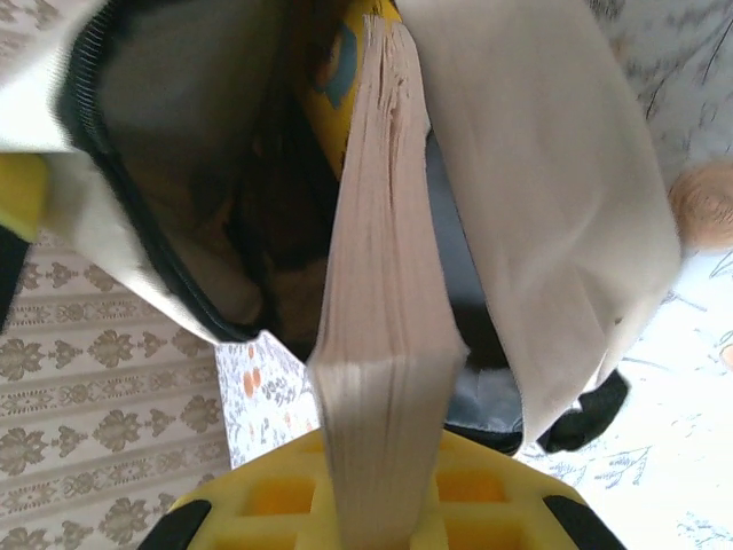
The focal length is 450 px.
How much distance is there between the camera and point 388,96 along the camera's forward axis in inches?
2.79

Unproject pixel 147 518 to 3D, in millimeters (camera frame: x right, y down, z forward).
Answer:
(-367, 402, 729)

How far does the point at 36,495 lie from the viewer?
665mm

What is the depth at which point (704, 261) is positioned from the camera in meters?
0.196

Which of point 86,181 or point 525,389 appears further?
point 86,181

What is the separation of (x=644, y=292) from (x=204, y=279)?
0.204 m

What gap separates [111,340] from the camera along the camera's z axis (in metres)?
0.792

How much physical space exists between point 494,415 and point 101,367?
0.785 metres

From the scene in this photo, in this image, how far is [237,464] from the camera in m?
0.722

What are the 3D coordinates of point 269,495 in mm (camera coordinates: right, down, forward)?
(-16, 35, 70)

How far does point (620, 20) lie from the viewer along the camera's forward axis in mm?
220

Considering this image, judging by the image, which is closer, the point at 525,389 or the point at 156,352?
the point at 525,389

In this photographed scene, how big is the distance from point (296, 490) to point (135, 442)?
0.827 m

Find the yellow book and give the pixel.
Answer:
(336, 63)

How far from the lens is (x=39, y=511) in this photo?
0.662m

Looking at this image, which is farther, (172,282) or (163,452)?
(163,452)

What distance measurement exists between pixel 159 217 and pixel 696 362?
0.252m

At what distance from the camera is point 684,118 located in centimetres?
20.0
